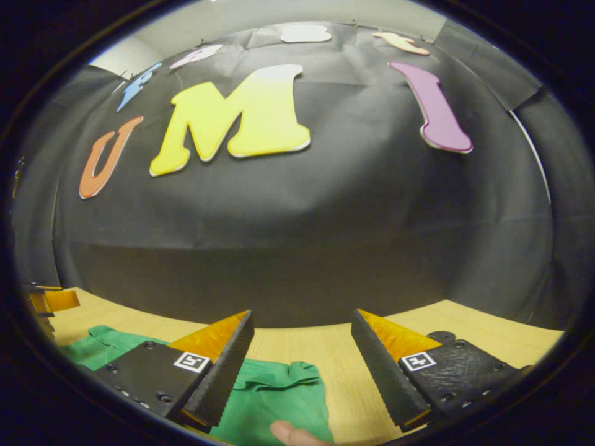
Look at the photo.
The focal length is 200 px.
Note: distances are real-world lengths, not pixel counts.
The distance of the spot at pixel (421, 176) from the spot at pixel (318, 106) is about 25 cm.
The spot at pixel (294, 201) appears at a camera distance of 30 cm.
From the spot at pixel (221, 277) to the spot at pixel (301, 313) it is 16 cm.
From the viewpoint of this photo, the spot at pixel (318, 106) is 33 cm away.
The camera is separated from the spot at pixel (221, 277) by 30 cm.
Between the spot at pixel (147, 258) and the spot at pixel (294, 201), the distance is 31 cm.
